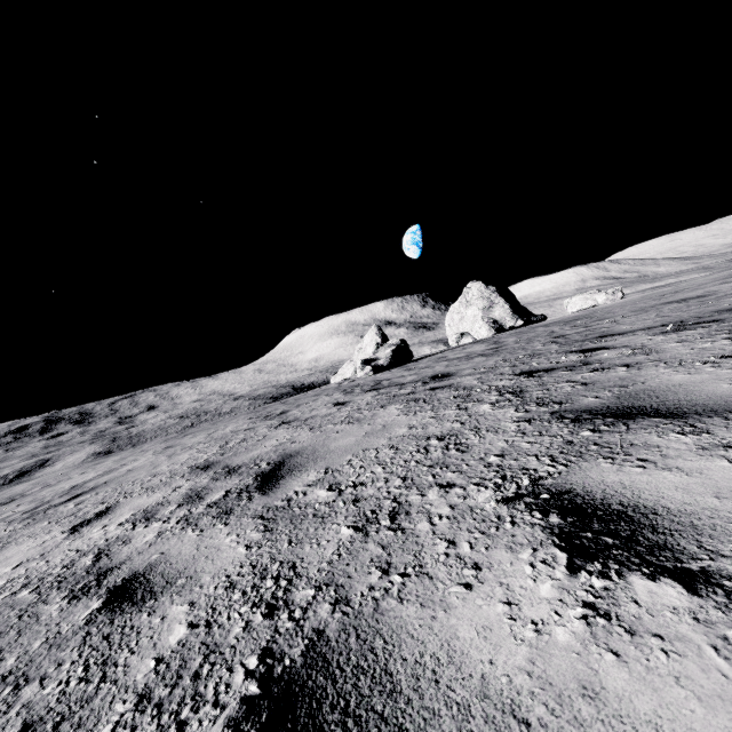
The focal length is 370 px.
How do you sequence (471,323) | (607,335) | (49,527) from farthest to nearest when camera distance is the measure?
(471,323), (607,335), (49,527)

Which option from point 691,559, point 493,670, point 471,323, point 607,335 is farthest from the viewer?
point 471,323

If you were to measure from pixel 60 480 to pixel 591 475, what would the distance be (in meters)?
11.4

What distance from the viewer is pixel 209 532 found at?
2.14 m

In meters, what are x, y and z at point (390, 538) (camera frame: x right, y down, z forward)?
(0.10, 0.73, 1.55)

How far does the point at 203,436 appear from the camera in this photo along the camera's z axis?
8.85m

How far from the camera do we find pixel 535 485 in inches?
63.6

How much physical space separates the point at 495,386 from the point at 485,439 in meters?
1.88

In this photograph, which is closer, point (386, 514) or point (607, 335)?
point (386, 514)

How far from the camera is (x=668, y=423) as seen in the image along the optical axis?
181 centimetres

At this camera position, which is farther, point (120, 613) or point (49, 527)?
point (49, 527)

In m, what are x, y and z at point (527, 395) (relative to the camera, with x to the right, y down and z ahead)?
(1.43, 0.26, 3.22)

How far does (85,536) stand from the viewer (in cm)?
290

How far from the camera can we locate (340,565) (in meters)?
1.45

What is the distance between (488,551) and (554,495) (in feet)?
1.38

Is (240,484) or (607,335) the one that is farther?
(607,335)

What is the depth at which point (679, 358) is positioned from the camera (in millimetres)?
3016

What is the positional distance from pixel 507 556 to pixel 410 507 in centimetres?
60

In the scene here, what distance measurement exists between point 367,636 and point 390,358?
1484 centimetres

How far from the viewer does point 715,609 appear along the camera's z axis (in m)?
0.85

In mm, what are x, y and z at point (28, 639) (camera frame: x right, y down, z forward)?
(-1428, 1158, 1547)

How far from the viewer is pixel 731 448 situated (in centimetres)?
145

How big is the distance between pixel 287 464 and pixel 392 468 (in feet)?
4.01
